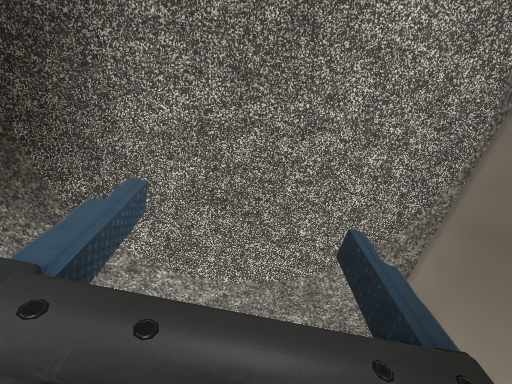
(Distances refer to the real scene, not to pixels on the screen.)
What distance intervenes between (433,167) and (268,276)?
2.982ft

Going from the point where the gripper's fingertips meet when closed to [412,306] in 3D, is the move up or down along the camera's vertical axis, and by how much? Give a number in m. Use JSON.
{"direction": "down", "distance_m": 0.027}

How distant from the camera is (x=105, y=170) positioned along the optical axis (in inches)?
45.81

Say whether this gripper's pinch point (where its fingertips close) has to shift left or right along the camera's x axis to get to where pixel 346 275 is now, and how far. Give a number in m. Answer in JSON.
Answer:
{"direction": "right", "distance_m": 0.052}

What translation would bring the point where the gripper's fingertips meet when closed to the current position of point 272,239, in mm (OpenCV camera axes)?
(83, 211, 1159)

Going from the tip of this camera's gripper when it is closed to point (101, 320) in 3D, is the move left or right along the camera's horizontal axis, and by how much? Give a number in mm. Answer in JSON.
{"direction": "left", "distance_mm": 25}

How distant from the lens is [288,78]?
1.034 metres

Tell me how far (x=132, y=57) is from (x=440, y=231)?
1503mm

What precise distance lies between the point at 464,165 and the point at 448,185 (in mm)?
102

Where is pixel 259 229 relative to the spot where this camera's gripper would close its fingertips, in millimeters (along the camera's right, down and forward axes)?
(21, 160, 1136)

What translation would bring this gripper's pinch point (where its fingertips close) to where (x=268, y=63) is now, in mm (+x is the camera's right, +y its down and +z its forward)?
(50, -491, 861)

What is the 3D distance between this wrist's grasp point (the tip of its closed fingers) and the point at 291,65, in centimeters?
100.1

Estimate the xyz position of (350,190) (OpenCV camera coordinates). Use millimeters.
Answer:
(420, -7, 1218)

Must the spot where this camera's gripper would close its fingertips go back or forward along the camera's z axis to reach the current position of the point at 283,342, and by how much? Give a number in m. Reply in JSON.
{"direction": "back", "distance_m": 0.093}

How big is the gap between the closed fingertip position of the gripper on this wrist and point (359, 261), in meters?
0.060

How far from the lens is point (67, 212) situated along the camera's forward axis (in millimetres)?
1238

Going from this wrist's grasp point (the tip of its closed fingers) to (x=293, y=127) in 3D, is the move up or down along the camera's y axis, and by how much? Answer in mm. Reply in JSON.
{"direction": "up", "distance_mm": 276}

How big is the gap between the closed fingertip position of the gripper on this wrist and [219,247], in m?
1.211

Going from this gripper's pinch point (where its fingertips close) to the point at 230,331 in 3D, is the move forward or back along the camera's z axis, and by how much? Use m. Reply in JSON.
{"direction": "back", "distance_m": 0.094}

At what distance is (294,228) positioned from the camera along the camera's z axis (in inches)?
50.76
